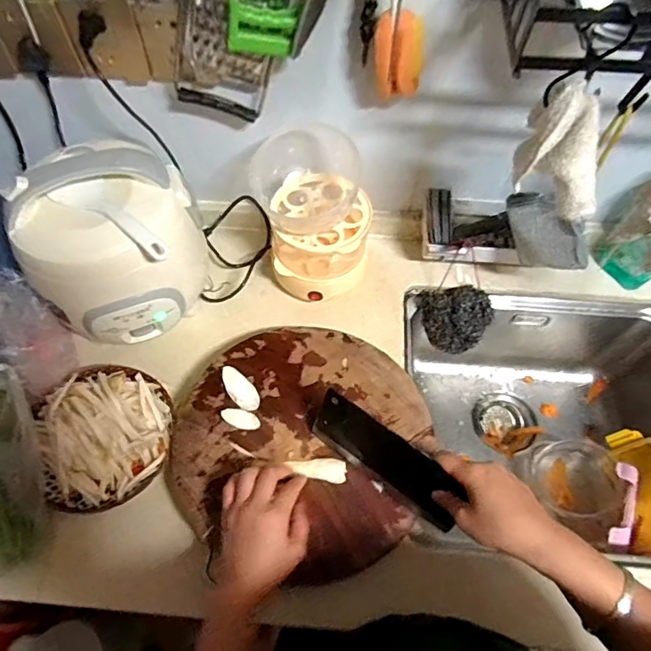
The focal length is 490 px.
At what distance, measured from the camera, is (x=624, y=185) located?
0.719m

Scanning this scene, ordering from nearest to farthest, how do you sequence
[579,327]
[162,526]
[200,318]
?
[162,526] < [200,318] < [579,327]

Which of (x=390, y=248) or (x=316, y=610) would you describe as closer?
(x=316, y=610)

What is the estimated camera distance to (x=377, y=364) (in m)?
0.654

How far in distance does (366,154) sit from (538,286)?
331 mm

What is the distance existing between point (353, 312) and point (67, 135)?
1.568 feet

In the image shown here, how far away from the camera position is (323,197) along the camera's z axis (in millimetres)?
699

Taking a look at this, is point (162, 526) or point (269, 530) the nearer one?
point (269, 530)

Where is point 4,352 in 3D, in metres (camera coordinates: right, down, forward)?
(-0.372, 0.033, 0.549)

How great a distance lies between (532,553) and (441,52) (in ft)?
1.747

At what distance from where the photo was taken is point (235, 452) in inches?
23.23

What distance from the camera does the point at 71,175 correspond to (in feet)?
1.918

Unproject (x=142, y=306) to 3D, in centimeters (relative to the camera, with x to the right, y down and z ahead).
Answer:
(-22.9, -2.2, 60.5)

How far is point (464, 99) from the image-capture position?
62.8 cm

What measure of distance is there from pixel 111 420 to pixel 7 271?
22.1 cm

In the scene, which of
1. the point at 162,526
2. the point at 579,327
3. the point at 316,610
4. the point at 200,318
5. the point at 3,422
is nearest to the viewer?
the point at 3,422

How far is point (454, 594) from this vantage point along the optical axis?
0.552m

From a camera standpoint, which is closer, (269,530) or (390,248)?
(269,530)

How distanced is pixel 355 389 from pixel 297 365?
0.084 metres

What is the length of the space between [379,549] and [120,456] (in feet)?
1.073

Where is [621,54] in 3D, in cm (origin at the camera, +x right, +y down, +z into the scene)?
(25.1, -22.8, 44.1)

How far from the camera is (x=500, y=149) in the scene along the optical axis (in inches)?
26.47

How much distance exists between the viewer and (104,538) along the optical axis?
566mm
